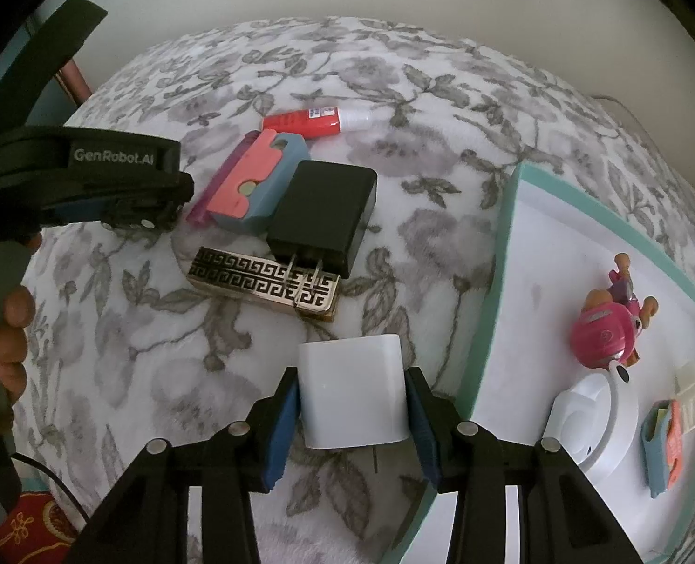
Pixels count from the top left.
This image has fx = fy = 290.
measured distance the red tube located at [314, 121] to the teal-rimmed white tray located at [505, 242] (metres) ... 0.141
the red tube located at [314, 121] distance to camera (metres) ... 0.171
d(the black plug adapter located at [323, 216], the white charger block located at [352, 391]) (metres) ... 0.076
camera range to the teal-rimmed white tray located at [505, 242] (metres) ... 0.119
farther object (the black plug adapter located at [323, 216] | point [226, 250]) ... point [226, 250]
the gold patterned case located at [262, 281] depth (metres) ... 0.133
